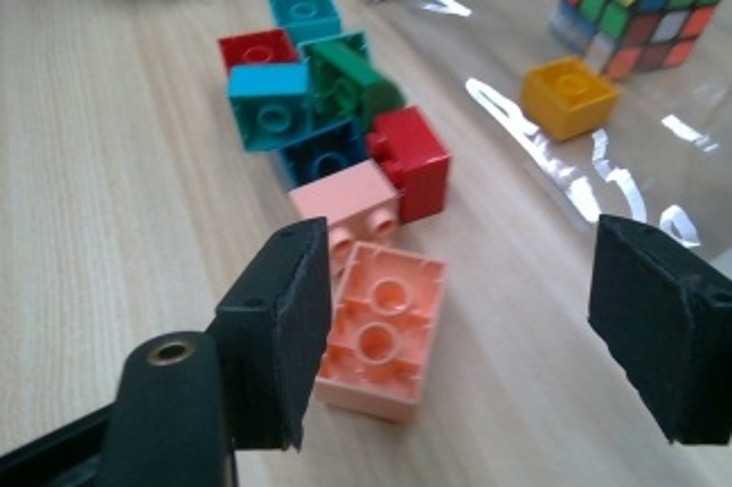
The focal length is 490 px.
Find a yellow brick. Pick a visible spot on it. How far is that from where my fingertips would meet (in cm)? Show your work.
Where the fingertips would meet: pixel (459, 245), depth ~ 11.2 cm
Yellow brick: pixel (568, 93), depth ~ 22.3 cm
Forward = object depth - fingertip depth = 22.3 - 11.2 = 11.1 cm
Right of the fingertips ~ 5.9 cm
Down from the fingertips ~ -6.2 cm
Total distance = sqrt(forward**2 + right**2 + down**2) = sqrt(11.1**2 + 5.9**2 + (-6.2)**2) = 14.0 cm
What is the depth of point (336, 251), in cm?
16.3
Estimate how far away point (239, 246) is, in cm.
18.7
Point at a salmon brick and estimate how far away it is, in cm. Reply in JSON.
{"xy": [384, 328], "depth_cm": 14.6}
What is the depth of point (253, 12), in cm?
28.3
